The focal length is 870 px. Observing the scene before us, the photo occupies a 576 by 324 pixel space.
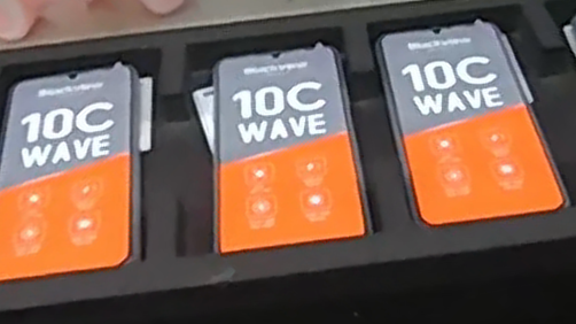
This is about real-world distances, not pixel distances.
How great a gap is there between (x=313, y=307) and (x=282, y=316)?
1.8cm

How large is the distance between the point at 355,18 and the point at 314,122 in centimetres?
9.3

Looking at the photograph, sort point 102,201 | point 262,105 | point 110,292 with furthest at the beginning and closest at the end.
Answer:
point 262,105, point 102,201, point 110,292

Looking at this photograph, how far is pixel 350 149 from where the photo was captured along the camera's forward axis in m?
0.48

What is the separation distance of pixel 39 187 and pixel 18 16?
32.7cm

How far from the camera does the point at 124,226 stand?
1.500 ft

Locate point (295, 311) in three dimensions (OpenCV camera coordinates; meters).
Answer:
(0.004, 0.074, 0.433)

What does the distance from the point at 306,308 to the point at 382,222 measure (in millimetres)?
56

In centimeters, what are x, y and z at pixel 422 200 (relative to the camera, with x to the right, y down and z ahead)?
(6.9, 2.0, 44.3)

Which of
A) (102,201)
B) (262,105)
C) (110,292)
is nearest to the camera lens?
(110,292)

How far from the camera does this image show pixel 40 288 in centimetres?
41.9

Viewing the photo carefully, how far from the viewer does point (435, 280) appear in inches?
16.34

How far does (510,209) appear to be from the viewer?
1.403 ft

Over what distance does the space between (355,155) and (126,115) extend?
0.471ft

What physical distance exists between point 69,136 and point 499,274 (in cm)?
25.9

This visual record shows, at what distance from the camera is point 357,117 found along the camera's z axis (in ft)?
1.67

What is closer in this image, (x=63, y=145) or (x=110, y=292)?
(x=110, y=292)

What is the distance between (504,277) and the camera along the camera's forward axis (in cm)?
42.0

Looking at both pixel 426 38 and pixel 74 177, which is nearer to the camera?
pixel 74 177

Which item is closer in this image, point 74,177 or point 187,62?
point 74,177

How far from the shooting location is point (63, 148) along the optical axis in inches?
20.07

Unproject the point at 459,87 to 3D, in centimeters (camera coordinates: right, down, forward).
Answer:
(10.1, -4.4, 50.8)

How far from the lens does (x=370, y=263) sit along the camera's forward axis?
0.41 m
